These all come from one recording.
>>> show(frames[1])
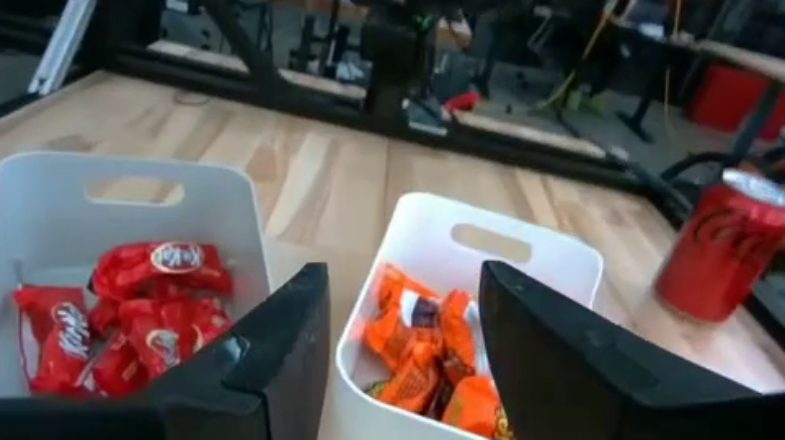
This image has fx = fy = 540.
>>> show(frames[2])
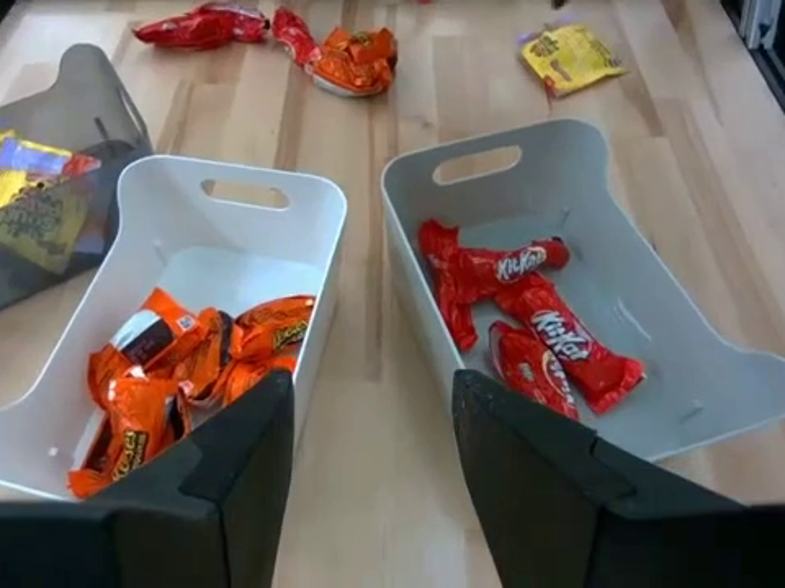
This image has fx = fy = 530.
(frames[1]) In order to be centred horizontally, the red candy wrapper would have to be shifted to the right.
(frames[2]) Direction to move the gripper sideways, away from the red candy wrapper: left.
